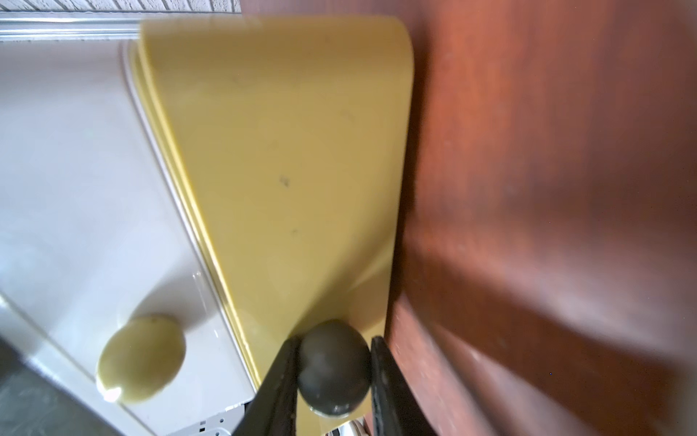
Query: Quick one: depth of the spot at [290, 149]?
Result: 5.9 cm
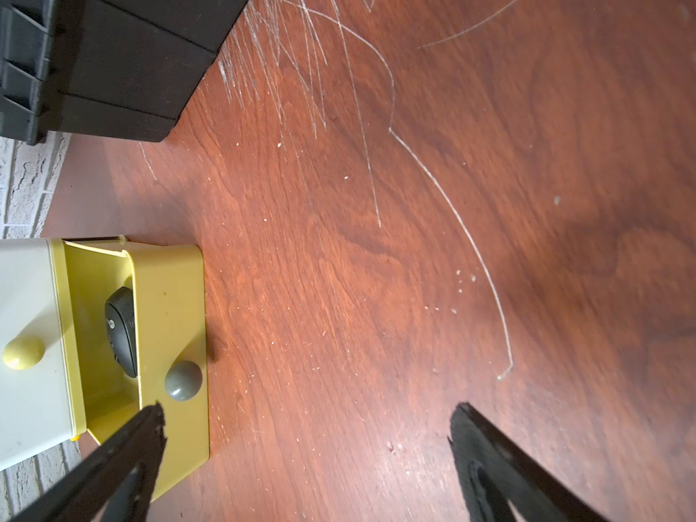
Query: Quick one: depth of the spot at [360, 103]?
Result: 14.5 cm
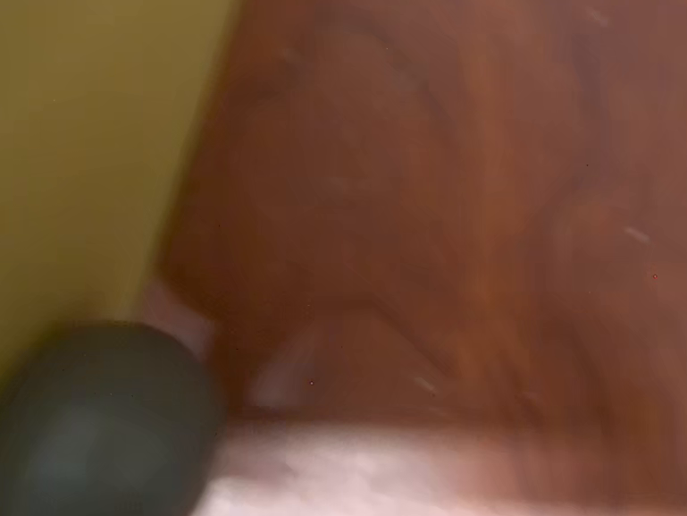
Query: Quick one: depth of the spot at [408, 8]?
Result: 9.0 cm
